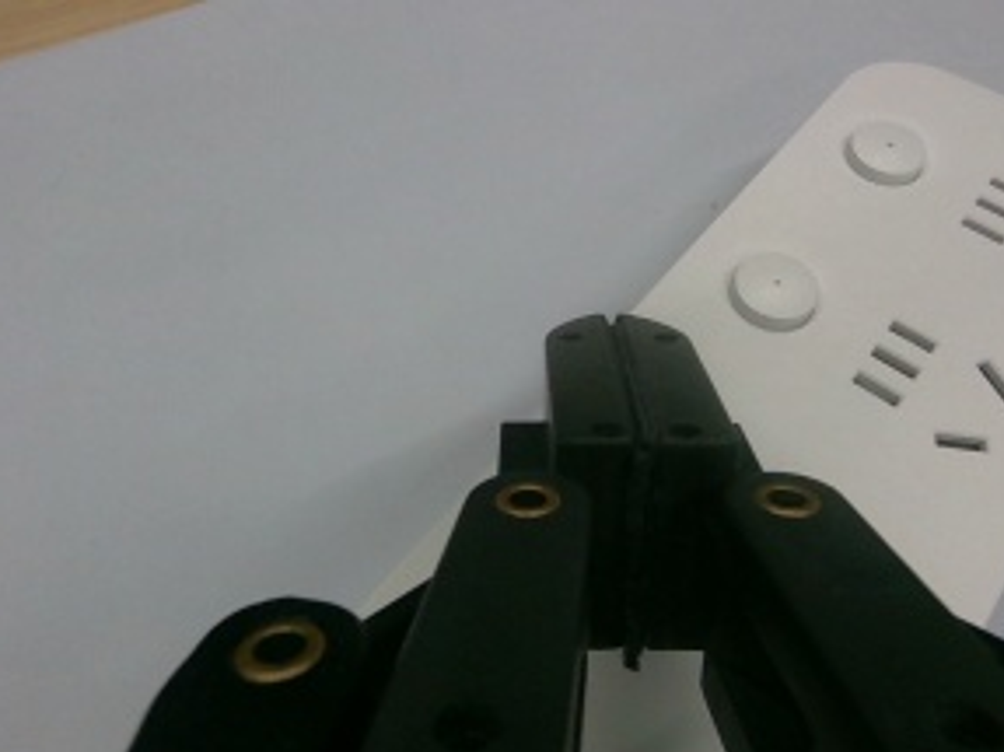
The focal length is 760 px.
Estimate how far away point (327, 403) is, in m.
0.152
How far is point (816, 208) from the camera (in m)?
0.135
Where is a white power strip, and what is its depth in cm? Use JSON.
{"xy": [904, 299], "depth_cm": 12.5}
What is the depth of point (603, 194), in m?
0.181
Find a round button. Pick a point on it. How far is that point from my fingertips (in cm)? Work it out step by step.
Where the fingertips would meet: at (590, 387), depth ≈ 10.8 cm
Round button: at (774, 285), depth ≈ 12.4 cm
Forward = object depth - fingertip depth = 12.4 - 10.8 = 1.6 cm
Right of the fingertips ≈ 3.1 cm
Down from the fingertips ≈ -1.7 cm
Total distance = sqrt(forward^2 + right^2 + down^2) = sqrt(1.6^2 + 3.1^2 + (-1.7)^2) = 3.9 cm
